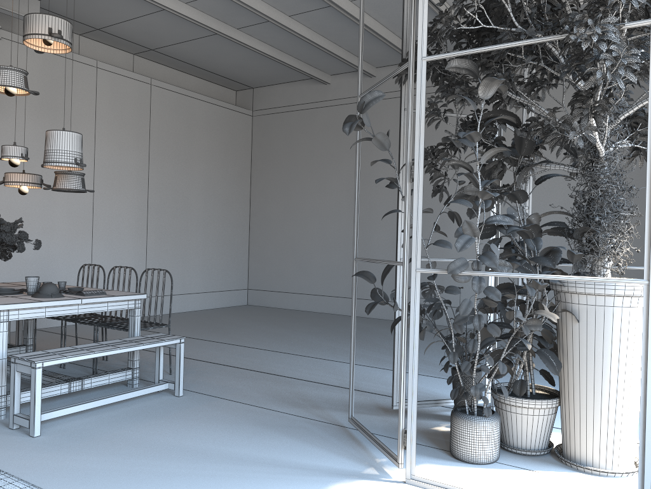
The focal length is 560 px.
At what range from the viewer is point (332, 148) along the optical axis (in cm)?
1023

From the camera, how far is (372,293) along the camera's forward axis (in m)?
3.58

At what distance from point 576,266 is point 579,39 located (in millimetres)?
1395

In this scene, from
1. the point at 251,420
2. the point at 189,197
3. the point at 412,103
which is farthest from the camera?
the point at 189,197

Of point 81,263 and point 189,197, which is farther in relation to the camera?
point 189,197

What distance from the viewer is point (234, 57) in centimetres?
943

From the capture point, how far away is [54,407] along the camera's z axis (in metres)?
4.15

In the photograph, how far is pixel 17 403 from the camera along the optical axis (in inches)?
145

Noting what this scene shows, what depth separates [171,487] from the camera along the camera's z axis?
2.87 m

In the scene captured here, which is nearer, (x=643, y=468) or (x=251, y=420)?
(x=643, y=468)

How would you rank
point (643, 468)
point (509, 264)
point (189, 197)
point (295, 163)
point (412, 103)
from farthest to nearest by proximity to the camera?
point (295, 163) → point (189, 197) → point (412, 103) → point (509, 264) → point (643, 468)

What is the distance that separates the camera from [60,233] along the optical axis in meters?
7.89

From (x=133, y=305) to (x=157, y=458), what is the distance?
179 cm

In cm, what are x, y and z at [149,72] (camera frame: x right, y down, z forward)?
(-302, -294, 968)

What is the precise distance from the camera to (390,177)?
3.18m

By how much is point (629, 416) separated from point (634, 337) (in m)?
0.45

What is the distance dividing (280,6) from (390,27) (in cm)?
162

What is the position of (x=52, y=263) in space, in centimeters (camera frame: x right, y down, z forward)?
(-378, 27, 781)

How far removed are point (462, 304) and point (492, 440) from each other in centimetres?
90

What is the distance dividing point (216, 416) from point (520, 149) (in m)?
2.77

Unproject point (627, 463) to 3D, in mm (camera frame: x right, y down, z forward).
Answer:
(1720, 1242, 3208)

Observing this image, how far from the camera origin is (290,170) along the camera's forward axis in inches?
423

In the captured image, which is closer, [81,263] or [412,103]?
[412,103]
